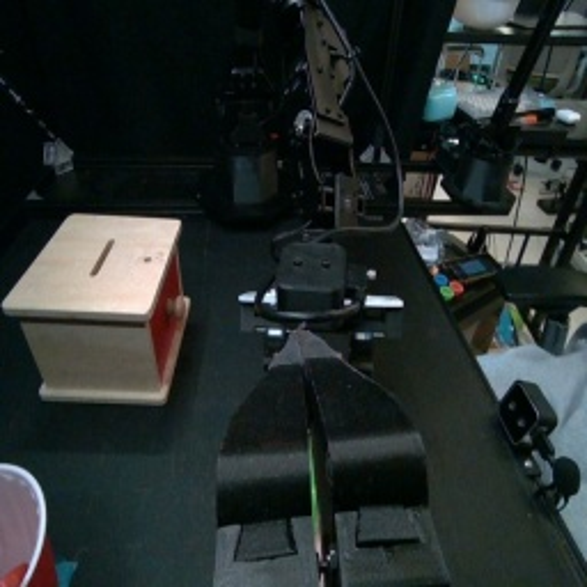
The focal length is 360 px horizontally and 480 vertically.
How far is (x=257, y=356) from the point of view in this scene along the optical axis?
50.9 cm

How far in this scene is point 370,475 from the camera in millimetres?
70

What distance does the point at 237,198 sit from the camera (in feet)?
2.39

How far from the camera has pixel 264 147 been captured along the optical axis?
27.95 inches

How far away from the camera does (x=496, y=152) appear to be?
737 millimetres

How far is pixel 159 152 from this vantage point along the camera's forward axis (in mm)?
920

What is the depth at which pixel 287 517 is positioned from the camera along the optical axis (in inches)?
2.72

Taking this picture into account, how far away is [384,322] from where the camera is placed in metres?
0.29
